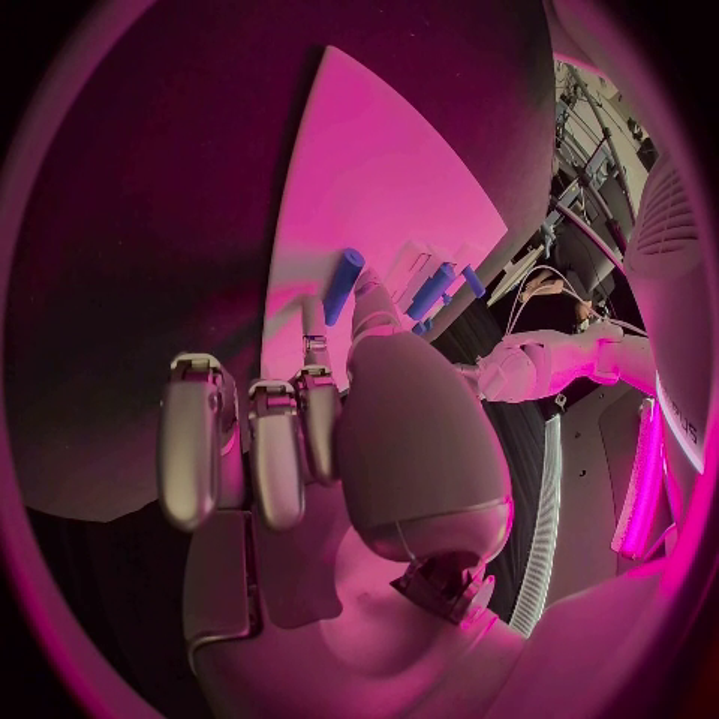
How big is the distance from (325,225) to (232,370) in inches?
4.46

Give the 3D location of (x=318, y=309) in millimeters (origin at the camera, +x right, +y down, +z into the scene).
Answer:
(-23, -26, 129)

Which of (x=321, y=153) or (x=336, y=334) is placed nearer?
(x=321, y=153)

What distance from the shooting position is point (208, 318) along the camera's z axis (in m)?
0.098

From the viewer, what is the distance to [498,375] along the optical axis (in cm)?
31.7

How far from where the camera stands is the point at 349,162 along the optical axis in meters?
0.079

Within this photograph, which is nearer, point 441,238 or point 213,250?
point 213,250

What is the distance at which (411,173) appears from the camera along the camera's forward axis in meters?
0.099

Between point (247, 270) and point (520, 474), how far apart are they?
8.035ft

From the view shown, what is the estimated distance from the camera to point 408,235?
0.143 metres

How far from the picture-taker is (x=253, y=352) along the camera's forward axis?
0.146m

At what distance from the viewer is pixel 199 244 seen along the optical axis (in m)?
0.068

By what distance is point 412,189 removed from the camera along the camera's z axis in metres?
0.110

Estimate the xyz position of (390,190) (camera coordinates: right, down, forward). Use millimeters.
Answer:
(21, -80, 104)

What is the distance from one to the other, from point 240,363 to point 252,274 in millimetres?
69

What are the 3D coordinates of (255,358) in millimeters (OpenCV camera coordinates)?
(-80, 0, 153)

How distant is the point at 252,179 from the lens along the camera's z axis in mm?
63

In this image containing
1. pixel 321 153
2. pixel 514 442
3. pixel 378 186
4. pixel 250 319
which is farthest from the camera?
pixel 514 442

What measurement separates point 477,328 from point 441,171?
6.595 ft

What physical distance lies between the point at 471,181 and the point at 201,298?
0.205 metres

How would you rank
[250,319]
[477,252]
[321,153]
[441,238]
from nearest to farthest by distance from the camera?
[321,153], [250,319], [441,238], [477,252]

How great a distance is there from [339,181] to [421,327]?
0.278m
